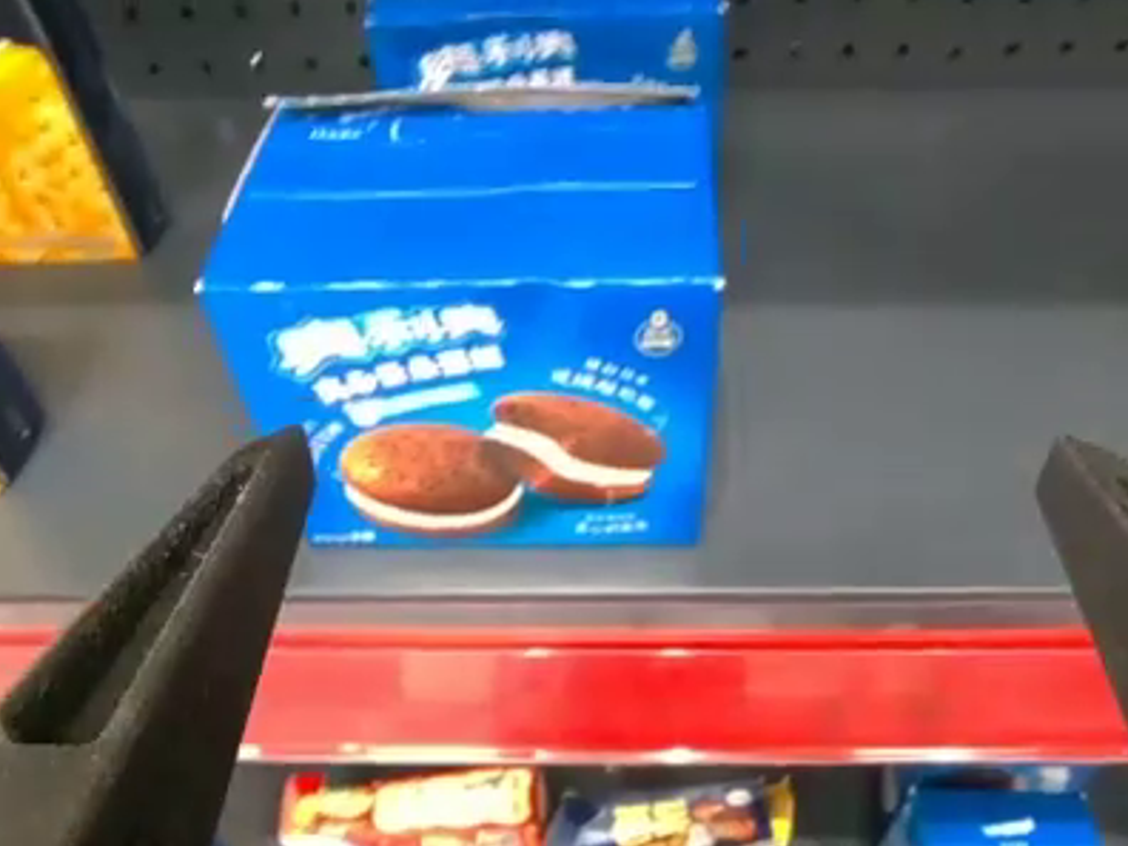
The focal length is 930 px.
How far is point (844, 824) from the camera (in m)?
0.579
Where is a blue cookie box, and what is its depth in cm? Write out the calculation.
Position in the image: (454, 38)
Endpoints: (368, 45), (724, 45)
Span in pixels = 724 - 368 = 356 px
Actual span ≈ 10.2 cm
Depth = focal length × actual span / span in pixels = 930 × 10.2 / 356 = 26.6 cm
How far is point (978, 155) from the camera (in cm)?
35.2
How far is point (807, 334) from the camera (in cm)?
28.9
